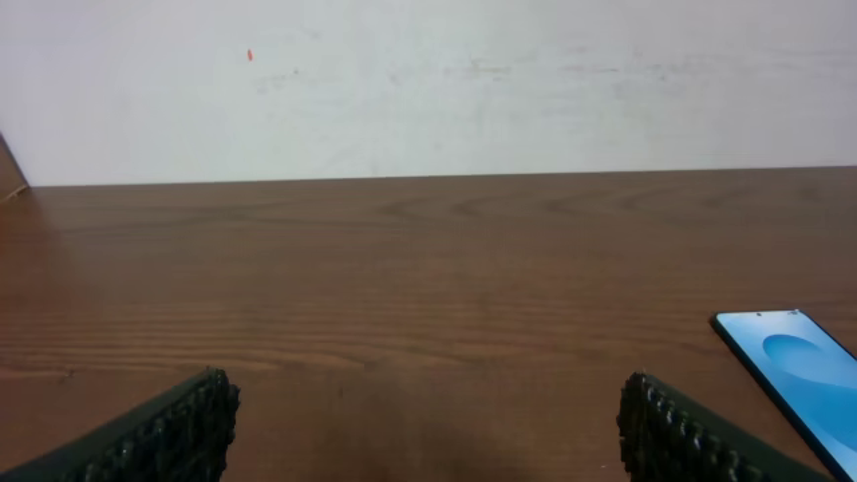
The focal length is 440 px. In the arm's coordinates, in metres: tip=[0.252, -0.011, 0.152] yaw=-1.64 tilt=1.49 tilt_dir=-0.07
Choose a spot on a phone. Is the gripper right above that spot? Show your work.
Phone: pixel (801, 366)
Where the gripper would land: below the image
Error right in the image ≈ 0.257 m
Error up in the image ≈ 0.148 m
Image right, in the arm's axes = (cos(yaw), sin(yaw)) = (cos(-1.64), sin(-1.64)) = (-0.069, -0.998)
Image up, in the arm's axes = (-sin(yaw), cos(yaw)) = (0.998, -0.069)
Move = error right * image right + error up * image up = 0.257 * (-0.069, -0.998) + 0.148 * (0.998, -0.069) = (0.130, -0.267) m
Goal = tip + move = (0.252, -0.011) + (0.130, -0.267) = (0.382, -0.278) m
Length of the move = sqrt(0.130^2 + (-0.267)^2) = 0.297 m
Lined up (within 0.02 m)? 0.297 >= 0.02, so no
